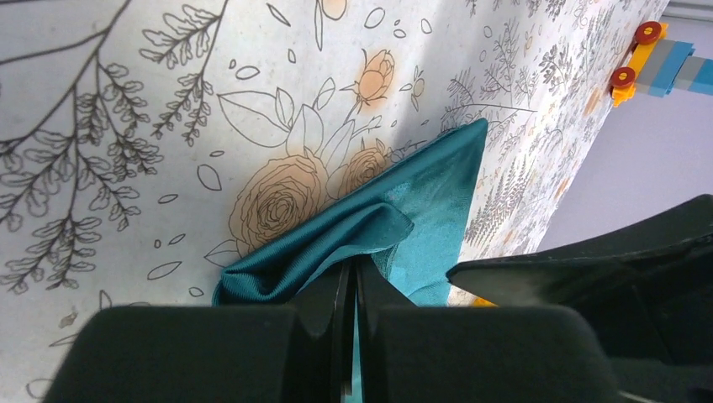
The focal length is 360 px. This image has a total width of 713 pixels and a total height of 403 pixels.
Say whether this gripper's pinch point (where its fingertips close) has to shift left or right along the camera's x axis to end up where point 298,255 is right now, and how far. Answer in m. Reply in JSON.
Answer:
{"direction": "left", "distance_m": 0.019}

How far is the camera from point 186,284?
0.104m

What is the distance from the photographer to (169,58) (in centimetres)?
7.5

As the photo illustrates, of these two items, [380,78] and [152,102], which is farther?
[380,78]

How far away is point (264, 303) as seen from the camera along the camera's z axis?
11.6 centimetres

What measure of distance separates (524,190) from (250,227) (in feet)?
1.185

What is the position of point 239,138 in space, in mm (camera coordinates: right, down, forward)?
(-32, -18, 96)

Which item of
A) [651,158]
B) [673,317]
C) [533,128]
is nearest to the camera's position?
[673,317]

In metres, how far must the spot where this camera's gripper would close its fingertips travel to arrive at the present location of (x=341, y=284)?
0.050

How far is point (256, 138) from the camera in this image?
0.100 metres

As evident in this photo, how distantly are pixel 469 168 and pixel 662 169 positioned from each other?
0.682 meters

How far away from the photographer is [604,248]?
0.165m

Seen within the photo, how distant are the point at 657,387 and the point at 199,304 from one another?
0.519 feet

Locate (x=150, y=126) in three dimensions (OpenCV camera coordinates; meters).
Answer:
(-0.045, -0.017, 0.078)

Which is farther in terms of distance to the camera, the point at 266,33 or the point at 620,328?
the point at 620,328

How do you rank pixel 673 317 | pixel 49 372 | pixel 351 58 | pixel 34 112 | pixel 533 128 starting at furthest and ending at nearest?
pixel 533 128 → pixel 673 317 → pixel 351 58 → pixel 49 372 → pixel 34 112

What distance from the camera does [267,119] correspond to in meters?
0.100

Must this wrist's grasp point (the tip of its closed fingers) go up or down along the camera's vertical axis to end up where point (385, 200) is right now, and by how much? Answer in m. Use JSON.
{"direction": "up", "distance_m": 0.021}

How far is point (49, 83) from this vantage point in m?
0.062

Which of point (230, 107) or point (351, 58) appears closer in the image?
point (230, 107)

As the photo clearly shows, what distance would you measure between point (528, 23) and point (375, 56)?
0.137 metres

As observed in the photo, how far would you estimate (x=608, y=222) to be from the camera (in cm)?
71.4

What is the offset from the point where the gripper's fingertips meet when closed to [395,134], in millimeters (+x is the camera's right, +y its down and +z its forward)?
(18, -48, 3)

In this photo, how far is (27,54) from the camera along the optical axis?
0.193 feet

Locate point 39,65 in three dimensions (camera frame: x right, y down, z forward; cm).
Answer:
(-5.4, -2.4, 6.0)

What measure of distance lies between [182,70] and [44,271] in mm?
51

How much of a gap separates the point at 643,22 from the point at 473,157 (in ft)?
1.698
